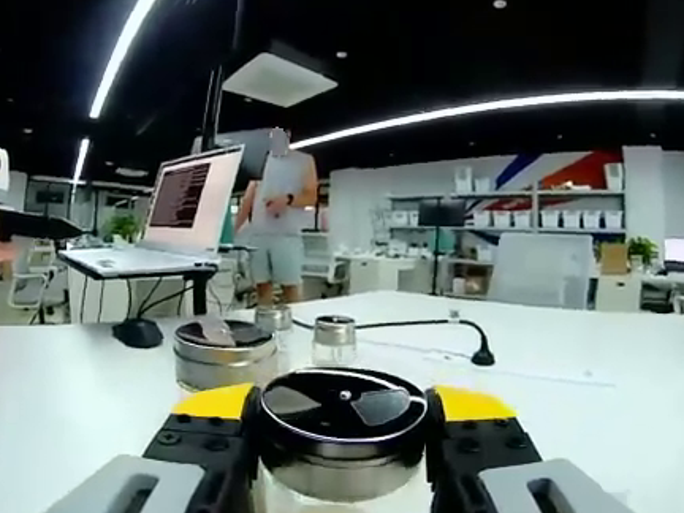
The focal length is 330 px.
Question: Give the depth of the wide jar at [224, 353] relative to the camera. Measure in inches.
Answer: The camera is 5.6 in from the wide jar at [224, 353].

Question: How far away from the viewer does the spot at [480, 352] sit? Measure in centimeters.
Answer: About 45.2 cm.

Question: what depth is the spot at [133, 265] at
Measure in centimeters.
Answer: About 49.6 cm from the camera.

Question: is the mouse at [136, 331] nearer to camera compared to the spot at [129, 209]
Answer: yes

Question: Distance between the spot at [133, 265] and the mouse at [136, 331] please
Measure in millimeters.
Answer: Best guess: 127 mm.

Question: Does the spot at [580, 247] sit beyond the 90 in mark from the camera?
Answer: no

